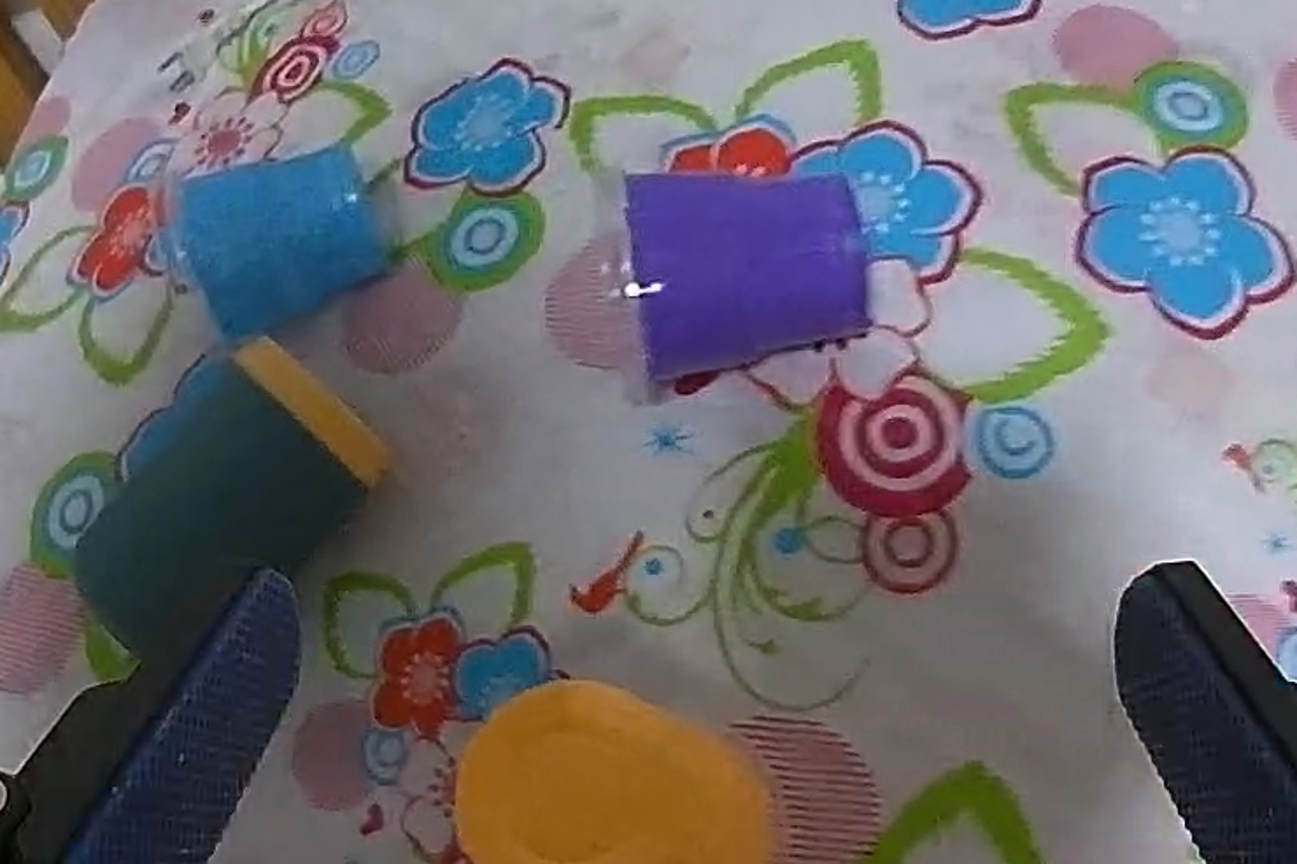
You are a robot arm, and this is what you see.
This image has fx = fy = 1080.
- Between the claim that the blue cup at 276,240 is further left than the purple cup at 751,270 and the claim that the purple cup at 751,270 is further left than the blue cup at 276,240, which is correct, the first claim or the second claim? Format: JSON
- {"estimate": "the first claim"}
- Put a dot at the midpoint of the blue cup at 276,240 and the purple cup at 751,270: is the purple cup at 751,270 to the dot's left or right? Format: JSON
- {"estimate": "right"}
